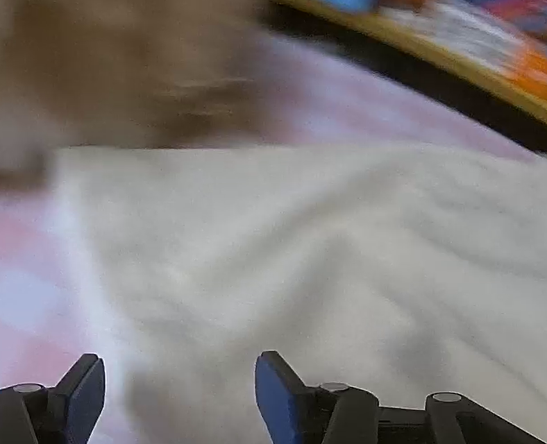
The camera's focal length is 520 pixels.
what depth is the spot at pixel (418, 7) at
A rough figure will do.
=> approximately 439 mm
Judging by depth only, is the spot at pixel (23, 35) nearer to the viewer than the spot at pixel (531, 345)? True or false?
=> true
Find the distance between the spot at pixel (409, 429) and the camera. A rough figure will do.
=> approximately 91 mm
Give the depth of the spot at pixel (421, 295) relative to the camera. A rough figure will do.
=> approximately 237 mm
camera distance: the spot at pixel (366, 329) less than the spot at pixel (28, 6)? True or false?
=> false
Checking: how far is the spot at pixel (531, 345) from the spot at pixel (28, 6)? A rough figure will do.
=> approximately 279 mm
